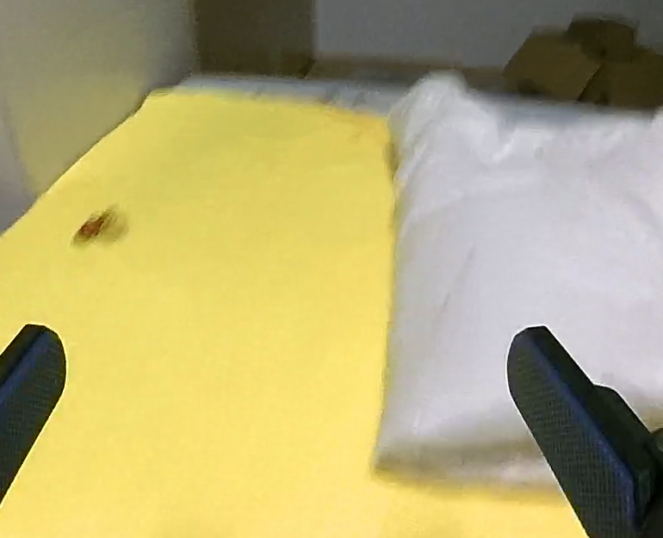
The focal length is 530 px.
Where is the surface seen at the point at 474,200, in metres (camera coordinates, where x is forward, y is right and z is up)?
(0.363, 0.101, 0.046)

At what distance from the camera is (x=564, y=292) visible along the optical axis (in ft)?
0.894

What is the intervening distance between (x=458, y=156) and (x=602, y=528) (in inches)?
14.75

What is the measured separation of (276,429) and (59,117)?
0.462m

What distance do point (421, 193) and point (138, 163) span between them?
36.5 cm

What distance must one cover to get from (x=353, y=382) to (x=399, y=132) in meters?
0.286

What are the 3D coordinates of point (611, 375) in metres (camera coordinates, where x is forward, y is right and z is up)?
(0.232, 0.137, -0.057)

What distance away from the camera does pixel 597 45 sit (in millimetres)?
1457

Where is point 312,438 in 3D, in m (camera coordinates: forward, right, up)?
(0.326, -0.011, -0.109)

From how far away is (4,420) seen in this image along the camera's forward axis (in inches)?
3.08

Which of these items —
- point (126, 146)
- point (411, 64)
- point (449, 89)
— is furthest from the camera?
point (411, 64)

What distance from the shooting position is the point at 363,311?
41.8 cm

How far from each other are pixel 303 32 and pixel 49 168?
1368mm

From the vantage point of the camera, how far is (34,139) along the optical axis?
517mm

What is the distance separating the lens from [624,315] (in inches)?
9.95

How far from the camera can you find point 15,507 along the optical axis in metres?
0.261

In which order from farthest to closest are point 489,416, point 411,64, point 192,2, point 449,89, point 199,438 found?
point 411,64, point 192,2, point 449,89, point 199,438, point 489,416

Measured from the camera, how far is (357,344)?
1.280ft

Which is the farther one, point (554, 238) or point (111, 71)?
point (111, 71)

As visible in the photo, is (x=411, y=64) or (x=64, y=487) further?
(x=411, y=64)

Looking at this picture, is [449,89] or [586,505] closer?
[586,505]

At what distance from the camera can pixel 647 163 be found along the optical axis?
0.327 meters

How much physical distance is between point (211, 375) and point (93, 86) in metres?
0.457
